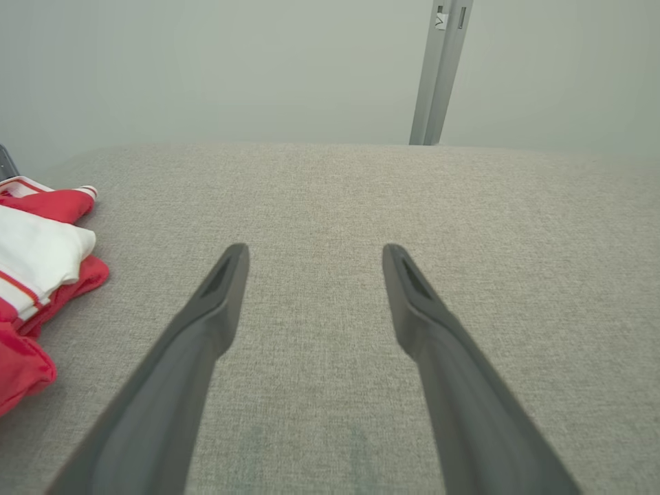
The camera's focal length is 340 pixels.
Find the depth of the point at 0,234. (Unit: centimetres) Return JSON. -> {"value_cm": 18.7}
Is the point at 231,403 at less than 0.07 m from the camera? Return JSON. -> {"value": false}
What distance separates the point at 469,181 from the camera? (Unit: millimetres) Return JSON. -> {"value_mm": 339}
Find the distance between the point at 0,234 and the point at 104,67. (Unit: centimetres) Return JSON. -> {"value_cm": 61.1}
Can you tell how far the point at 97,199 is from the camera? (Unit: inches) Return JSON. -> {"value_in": 11.9}
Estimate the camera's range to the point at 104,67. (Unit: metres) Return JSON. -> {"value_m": 0.617}
